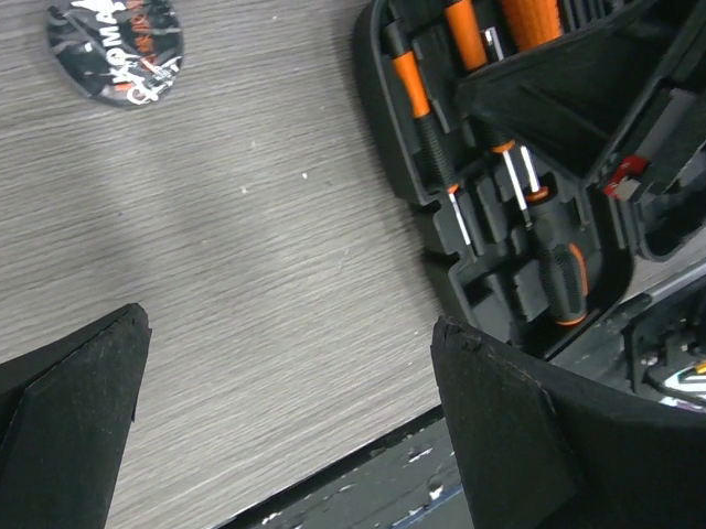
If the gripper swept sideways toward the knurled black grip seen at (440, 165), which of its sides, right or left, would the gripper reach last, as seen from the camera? right
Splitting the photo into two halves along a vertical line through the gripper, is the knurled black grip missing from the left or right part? left
